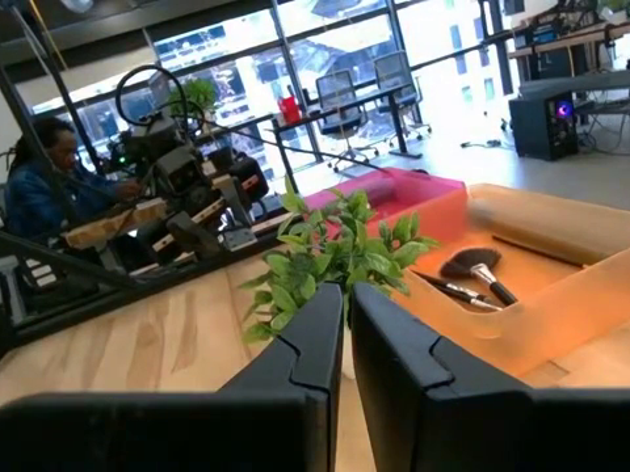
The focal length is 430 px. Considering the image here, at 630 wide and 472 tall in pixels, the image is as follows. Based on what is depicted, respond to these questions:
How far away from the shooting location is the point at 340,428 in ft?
1.08

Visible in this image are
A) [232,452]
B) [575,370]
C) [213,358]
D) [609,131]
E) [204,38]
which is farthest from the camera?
[204,38]

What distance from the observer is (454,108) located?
452.6 centimetres

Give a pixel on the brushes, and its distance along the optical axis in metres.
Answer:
[466,265], 0.478 metres

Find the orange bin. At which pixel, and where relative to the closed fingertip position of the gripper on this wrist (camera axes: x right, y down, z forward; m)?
(591, 281), offset (0.193, 0.015, 0.204)

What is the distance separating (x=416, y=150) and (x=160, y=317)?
4526 mm

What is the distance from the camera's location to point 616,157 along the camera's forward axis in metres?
3.07

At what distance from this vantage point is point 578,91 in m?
3.26

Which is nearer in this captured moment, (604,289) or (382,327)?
(382,327)

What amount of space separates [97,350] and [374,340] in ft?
2.01

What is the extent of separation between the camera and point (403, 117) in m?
4.62

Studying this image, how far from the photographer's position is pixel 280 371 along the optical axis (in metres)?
0.06

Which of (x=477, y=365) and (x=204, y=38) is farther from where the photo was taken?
(x=204, y=38)

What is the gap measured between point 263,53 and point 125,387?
14.275ft

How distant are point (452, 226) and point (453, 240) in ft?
0.06

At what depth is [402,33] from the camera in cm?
439.7

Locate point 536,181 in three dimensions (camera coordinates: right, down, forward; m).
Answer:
(1.610, -0.397, 3.116)

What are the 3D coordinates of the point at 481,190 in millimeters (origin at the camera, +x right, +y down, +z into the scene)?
(211, -58, 547)

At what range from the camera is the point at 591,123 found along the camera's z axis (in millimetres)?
3430
